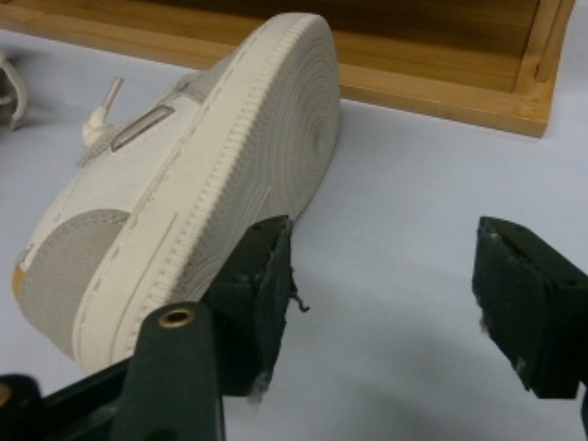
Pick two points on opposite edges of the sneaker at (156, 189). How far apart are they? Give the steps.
True span ≈ 14.8 cm
Opposite edges: (18, 305), (334, 43)
Span in pixels = √((334 - 18)² + (305 - 43)²) = 410 px
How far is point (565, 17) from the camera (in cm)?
19.0
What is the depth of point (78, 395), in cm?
6.0
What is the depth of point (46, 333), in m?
0.114
